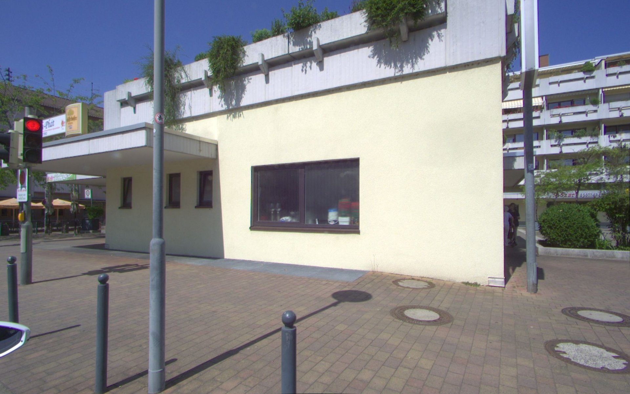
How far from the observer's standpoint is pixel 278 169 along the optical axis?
7926mm

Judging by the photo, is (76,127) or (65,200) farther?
(65,200)

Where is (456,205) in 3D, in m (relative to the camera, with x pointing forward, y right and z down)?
(5.98, 2.63, 0.04)

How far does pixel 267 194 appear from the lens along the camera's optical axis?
10060 mm

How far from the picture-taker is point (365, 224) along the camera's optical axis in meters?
6.79

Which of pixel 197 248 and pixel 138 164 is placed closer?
pixel 197 248

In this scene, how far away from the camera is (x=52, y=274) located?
6781 mm

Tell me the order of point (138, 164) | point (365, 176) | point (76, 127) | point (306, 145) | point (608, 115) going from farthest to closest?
point (608, 115) → point (138, 164) → point (76, 127) → point (306, 145) → point (365, 176)

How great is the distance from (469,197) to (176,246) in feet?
26.1

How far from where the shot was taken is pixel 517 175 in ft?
41.6

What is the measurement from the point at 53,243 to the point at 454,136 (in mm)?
14746

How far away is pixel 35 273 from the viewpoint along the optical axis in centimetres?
677

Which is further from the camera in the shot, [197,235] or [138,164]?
[138,164]

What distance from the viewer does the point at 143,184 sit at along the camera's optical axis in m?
10.3

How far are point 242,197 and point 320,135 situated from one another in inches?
104

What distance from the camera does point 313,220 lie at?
25.7 feet

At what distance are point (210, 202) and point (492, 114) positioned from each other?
7086mm

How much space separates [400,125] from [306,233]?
306 cm

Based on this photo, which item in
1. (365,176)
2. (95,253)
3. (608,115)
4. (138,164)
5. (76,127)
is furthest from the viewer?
(608,115)

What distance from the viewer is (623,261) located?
9064 millimetres

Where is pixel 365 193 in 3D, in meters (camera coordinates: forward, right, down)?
(6.82, 1.06, -0.20)

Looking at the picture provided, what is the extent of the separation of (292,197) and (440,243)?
638 centimetres

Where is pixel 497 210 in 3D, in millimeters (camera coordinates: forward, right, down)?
(5675, 3209, 122)
